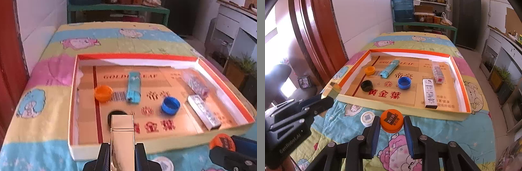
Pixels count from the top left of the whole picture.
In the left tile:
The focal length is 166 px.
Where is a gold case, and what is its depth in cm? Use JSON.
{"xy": [122, 152], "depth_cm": 11.5}
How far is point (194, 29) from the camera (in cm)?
233.5
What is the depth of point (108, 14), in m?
1.797
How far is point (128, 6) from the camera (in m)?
1.118
